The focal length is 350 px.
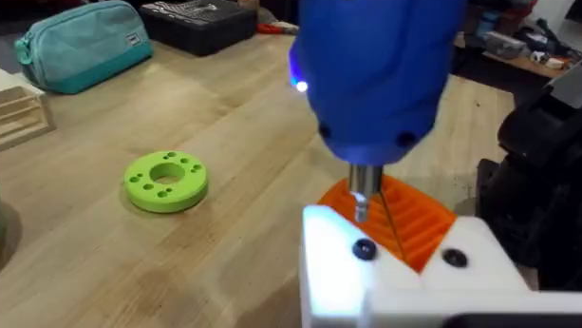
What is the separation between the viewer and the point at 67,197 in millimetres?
361

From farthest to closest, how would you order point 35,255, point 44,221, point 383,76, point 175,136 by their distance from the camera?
point 175,136, point 44,221, point 35,255, point 383,76

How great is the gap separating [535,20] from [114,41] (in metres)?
2.26

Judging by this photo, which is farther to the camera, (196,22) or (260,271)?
(196,22)

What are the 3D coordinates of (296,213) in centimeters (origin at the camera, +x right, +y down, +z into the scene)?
(0.7, 5.7, 39.9)

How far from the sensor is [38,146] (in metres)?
0.42

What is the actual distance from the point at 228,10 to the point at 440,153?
0.55 meters

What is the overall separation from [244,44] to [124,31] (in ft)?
0.91

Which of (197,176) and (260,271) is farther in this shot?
(197,176)

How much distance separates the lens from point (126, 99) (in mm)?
533

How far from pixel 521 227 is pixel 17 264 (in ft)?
1.71

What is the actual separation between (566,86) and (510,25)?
1.72 metres

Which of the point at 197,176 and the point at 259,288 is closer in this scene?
the point at 259,288

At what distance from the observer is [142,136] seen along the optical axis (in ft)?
1.53

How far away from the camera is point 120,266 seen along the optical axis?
1.009 feet

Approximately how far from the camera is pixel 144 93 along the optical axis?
1.822 feet

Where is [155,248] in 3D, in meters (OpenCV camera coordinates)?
(-0.130, 0.081, 0.329)

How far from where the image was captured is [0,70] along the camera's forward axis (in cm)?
44.1

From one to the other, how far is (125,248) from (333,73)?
0.30 metres

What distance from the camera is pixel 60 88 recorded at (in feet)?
1.66

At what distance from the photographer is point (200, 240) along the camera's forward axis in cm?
34.6

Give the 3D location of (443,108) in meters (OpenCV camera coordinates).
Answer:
(0.310, -0.111, 0.705)

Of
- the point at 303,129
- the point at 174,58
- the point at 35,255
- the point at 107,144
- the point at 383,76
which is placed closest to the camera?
the point at 383,76
